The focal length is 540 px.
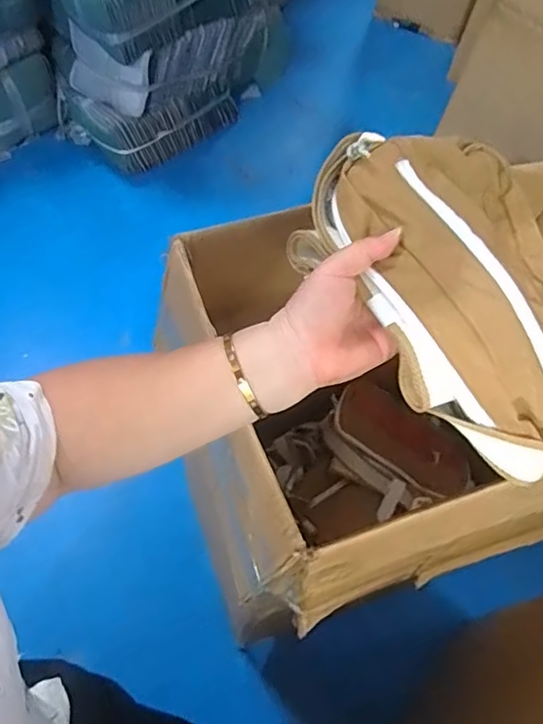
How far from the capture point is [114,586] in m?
1.127

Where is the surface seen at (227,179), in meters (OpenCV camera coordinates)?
(-0.157, -0.638, 1.839)

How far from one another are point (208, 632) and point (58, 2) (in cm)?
166.5

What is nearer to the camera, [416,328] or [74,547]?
[416,328]

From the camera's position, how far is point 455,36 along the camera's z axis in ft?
7.395

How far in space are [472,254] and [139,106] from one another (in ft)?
4.773

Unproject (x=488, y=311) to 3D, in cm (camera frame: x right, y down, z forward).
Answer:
(14.3, -3.5, 38.2)

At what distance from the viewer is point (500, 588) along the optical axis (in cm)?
142.5

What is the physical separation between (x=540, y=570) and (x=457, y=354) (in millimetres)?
1265

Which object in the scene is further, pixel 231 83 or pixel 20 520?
pixel 231 83

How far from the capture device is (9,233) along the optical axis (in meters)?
1.721

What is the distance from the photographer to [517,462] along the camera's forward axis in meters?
0.389

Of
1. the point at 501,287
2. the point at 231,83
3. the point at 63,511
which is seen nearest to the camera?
the point at 501,287

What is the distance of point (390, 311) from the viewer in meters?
0.385

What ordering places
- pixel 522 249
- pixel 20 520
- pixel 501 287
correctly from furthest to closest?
pixel 522 249 → pixel 501 287 → pixel 20 520

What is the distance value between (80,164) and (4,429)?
65.40 inches

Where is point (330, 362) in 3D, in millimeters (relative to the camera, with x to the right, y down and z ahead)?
(38, 0, 374)

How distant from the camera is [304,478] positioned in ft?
3.539

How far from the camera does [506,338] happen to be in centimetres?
38.1

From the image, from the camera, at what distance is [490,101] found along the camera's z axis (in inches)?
67.14

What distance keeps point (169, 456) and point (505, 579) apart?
1.301 m

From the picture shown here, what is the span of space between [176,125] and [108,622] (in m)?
1.408

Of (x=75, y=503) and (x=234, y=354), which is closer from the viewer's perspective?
(x=234, y=354)
